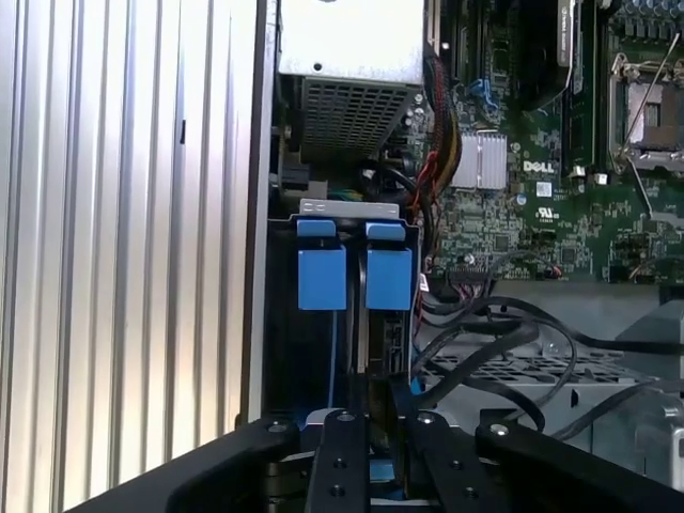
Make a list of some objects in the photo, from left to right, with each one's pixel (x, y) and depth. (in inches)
silver heatsink: [356, 65]; 7.0 in
black cable: [371, 188]; 11.1 in
black cable: [448, 308]; 12.8 in
silver heatsink: [483, 165]; 13.0 in
black cable: [511, 255]; 13.2 in
black cable: [518, 399]; 9.0 in
green motherboard: [563, 199]; 13.6 in
black cable: [566, 374]; 10.1 in
black cable: [612, 402]; 9.3 in
metal CPU socket: [646, 117]; 14.0 in
black cable: [668, 350]; 10.6 in

